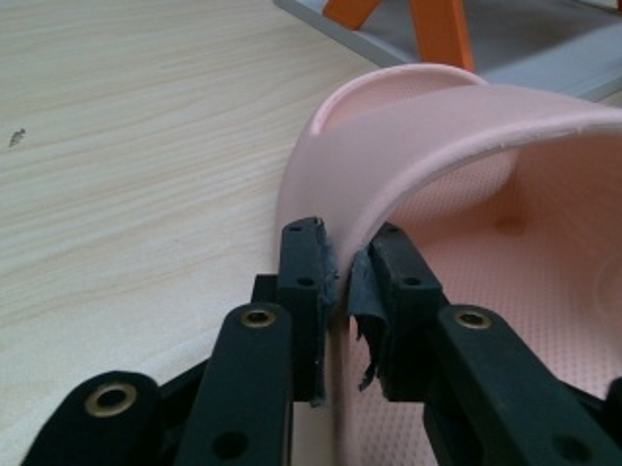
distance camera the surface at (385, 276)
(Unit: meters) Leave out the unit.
0.081

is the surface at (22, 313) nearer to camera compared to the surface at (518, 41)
Yes.

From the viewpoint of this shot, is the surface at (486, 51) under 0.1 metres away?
No.

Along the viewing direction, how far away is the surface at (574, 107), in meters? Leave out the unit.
0.095

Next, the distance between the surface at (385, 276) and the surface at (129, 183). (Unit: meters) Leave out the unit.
0.153

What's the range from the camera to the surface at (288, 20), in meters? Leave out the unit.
0.342

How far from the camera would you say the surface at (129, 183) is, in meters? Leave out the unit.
0.193

